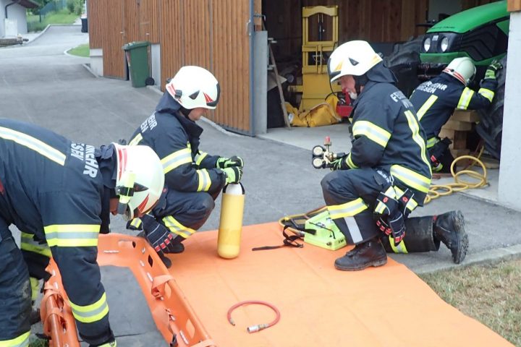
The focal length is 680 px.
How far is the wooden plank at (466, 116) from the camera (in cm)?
774.6
